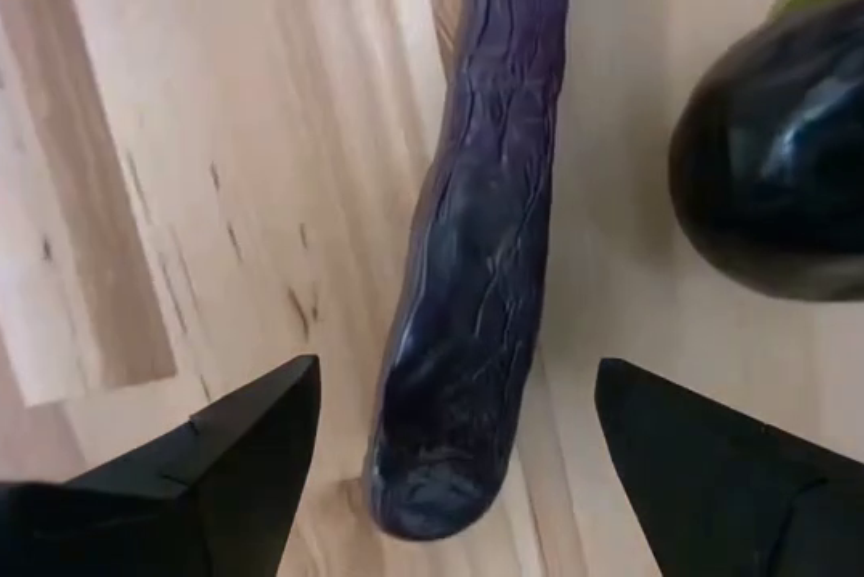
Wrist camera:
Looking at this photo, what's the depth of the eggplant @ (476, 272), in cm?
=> about 10.2cm
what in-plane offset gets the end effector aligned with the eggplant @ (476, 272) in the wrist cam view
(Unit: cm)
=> right: 0.0cm; up: 2.4cm
